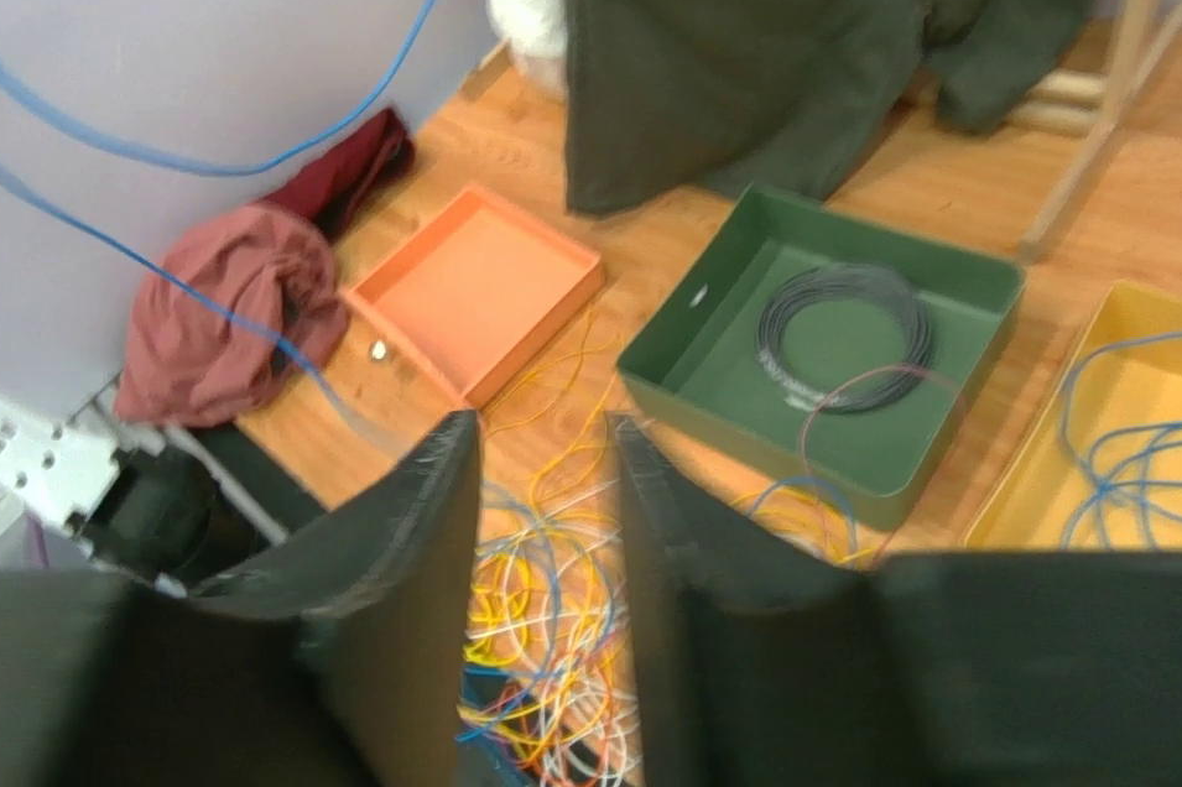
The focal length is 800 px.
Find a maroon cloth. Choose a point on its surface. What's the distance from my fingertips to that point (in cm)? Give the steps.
Where the fingertips would meet: at (541, 430), depth ≈ 14.9 cm
Maroon cloth: at (365, 160), depth ≈ 83.1 cm
Ahead = object depth − fingertip depth = 83.1 − 14.9 = 68.2 cm
Right of the fingertips ≈ -18.6 cm
Down from the fingertips ≈ -20.3 cm
Distance = √(ahead² + right² + down²) = √(68.2² + (-18.6)² + (-20.3)²) = 73.5 cm
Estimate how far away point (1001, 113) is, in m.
0.596
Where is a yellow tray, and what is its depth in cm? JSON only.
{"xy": [1175, 380], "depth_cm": 47.7}
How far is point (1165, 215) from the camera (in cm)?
54.1
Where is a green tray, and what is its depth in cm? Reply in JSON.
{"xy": [761, 238], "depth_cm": 62.5}
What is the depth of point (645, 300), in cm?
65.3
